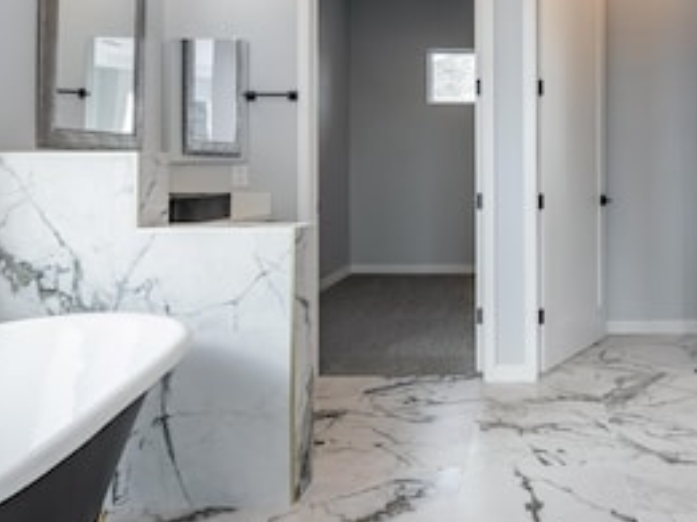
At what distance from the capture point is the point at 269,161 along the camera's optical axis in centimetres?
387

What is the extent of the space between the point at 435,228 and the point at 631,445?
479cm

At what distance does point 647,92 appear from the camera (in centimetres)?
445

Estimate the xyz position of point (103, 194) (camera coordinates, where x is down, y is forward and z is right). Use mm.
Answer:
(-216, 2638, -704)

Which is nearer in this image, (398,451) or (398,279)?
(398,451)

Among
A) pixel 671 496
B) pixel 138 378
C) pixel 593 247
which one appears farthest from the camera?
pixel 593 247

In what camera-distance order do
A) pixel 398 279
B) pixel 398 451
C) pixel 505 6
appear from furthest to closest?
pixel 398 279
pixel 505 6
pixel 398 451

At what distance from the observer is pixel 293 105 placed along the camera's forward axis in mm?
3816

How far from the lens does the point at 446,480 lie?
269cm

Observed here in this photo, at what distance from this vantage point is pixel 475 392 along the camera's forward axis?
3.61 m

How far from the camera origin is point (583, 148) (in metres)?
4.04

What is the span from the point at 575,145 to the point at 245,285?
2.10 m

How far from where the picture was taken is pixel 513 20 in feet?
11.7

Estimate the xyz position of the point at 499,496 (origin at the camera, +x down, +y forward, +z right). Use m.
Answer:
(0.74, 2.53, 0.49)

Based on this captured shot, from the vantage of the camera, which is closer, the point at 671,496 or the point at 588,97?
the point at 671,496

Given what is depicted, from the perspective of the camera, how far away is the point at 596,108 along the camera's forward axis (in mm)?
4198

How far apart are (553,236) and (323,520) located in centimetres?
187

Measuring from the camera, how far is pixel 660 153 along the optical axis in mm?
4443

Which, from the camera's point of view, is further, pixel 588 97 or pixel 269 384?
pixel 588 97

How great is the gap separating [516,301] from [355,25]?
178 inches

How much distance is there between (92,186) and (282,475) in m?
1.06

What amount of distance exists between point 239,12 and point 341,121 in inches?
138

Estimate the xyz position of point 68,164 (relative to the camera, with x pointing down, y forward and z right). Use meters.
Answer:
(-0.31, 2.65, -0.81)
